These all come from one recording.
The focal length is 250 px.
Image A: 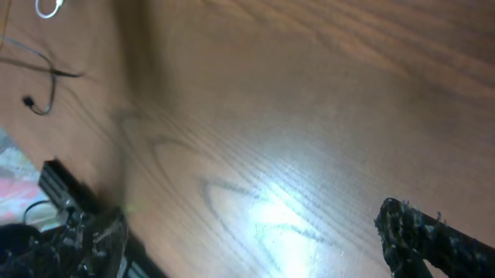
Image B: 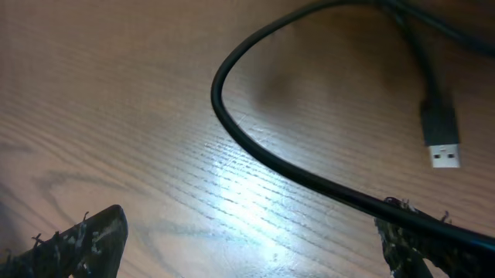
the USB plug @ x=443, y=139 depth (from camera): 5.6 in.
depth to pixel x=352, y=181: 6.4 in.
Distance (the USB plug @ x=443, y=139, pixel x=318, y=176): 2.9 in.
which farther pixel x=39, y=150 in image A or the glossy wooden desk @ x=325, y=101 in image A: Pixel x=39, y=150 in image A.
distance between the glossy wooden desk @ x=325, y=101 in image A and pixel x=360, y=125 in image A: 1.7 in.
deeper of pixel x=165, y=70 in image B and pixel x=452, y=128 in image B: Pixel x=165, y=70 in image B.
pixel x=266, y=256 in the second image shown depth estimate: 7.5 in.
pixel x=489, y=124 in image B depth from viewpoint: 5.3 in.
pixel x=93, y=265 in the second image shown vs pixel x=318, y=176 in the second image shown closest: Pixel x=93, y=265 in the second image shown.
